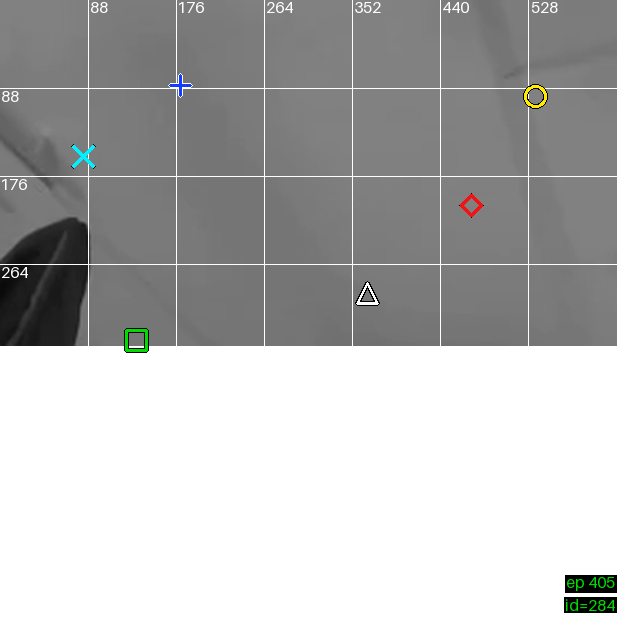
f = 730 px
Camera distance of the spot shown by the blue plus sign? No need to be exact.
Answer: 523 millimeters
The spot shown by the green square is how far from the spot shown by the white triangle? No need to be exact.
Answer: 313 millimeters
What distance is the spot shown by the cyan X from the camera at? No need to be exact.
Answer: 601 millimeters
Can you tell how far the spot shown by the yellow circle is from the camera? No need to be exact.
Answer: 476 millimeters
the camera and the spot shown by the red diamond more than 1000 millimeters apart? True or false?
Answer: false
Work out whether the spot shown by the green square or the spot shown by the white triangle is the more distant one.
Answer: the spot shown by the green square
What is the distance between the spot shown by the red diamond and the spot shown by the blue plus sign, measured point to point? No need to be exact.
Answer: 235 millimeters
